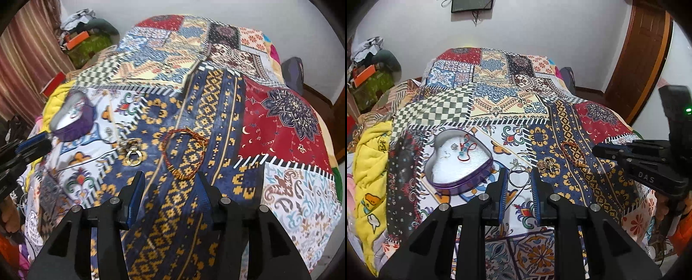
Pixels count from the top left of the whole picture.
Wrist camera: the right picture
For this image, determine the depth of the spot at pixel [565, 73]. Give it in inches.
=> Depth: 55.6 in.
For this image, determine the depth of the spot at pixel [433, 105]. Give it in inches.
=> Depth: 9.6 in.
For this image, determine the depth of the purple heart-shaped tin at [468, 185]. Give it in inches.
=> Depth: 6.4 in.
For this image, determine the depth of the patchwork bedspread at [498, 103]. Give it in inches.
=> Depth: 11.2 in.
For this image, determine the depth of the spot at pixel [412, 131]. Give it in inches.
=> Depth: 8.0 in.
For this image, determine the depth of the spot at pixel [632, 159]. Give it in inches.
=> Depth: 4.1 in.
